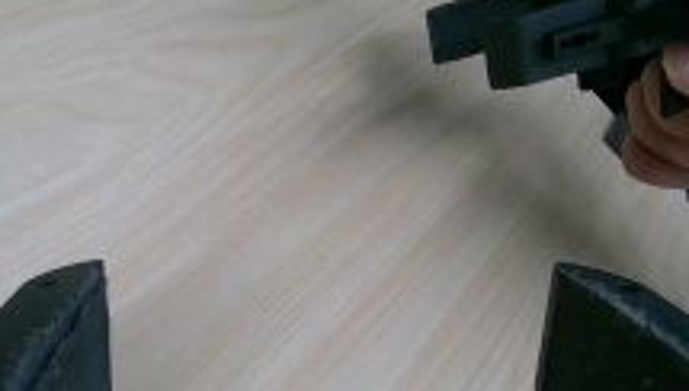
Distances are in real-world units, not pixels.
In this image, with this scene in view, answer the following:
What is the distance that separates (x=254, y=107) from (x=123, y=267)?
9.8 cm

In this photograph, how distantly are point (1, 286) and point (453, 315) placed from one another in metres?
0.169

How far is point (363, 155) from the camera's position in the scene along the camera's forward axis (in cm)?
30.0

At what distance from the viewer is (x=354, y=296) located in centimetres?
25.2

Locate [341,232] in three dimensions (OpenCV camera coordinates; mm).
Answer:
(-2, 14, 267)

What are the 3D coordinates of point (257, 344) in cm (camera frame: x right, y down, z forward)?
(-2.8, 4.7, 21.6)

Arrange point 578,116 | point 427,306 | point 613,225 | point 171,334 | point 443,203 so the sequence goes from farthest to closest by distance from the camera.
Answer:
point 578,116 → point 613,225 → point 443,203 → point 427,306 → point 171,334

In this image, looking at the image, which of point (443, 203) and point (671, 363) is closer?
point (671, 363)

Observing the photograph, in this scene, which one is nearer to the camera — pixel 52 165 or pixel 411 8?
pixel 52 165

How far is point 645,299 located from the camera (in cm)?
9.0

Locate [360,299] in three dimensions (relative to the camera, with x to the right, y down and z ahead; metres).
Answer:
(0.005, 0.038, 0.253)

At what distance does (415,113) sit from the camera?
0.340m

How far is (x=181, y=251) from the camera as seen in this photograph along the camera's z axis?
0.219 meters

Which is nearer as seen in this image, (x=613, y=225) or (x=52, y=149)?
(x=52, y=149)

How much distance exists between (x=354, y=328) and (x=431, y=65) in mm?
177

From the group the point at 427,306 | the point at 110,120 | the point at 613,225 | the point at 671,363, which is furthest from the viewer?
the point at 613,225

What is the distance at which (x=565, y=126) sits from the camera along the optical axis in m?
0.423

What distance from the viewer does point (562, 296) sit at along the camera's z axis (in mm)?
98

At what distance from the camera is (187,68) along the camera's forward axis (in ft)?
0.879

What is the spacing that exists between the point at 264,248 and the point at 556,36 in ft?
0.392

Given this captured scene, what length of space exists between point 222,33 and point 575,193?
0.206 meters

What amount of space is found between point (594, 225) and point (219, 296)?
0.766 feet

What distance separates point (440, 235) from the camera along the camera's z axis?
0.986ft
